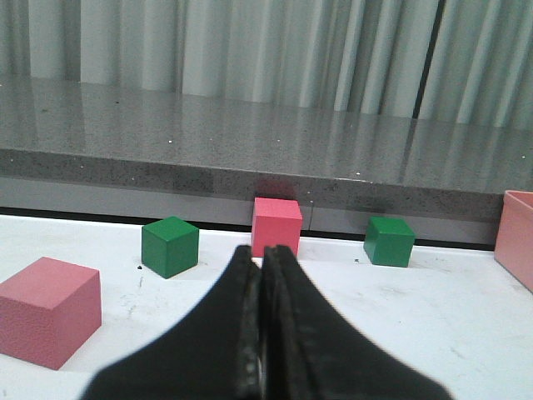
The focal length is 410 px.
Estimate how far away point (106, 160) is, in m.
0.545
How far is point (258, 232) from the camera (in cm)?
51.3
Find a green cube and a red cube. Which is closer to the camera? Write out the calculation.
Green cube: pixel (169, 252), depth ≈ 45.1 cm
Red cube: pixel (276, 224), depth ≈ 51.1 cm
Compare the depths: 45.1 < 51.1
Closer to the camera: green cube
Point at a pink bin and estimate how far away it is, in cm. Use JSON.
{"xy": [513, 252], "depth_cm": 55.0}
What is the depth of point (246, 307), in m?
0.086
